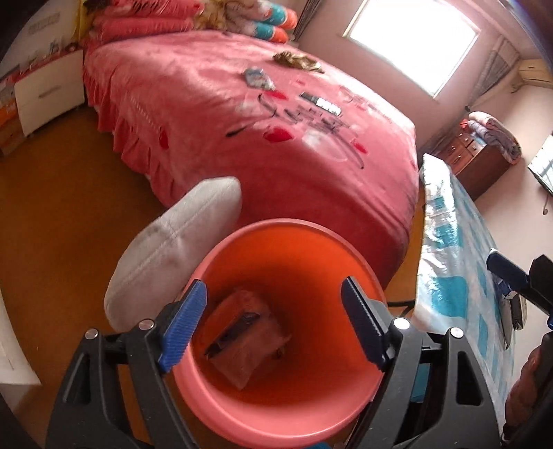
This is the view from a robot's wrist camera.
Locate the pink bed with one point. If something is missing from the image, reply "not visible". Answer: column 214, row 131
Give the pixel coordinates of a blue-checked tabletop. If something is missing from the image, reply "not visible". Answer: column 449, row 276
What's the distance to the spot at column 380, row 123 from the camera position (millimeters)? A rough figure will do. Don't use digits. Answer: Seven hundred four millimetres
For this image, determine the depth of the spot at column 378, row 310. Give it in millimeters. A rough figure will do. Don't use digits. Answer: Eighty-one millimetres
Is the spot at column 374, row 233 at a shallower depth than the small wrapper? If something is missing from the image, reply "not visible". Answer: Yes
